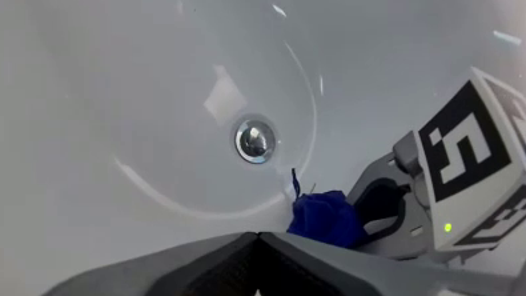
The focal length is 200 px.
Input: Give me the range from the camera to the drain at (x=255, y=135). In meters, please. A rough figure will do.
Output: ~0.31 m
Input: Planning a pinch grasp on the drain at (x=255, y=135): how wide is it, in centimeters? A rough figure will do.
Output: ~6 cm
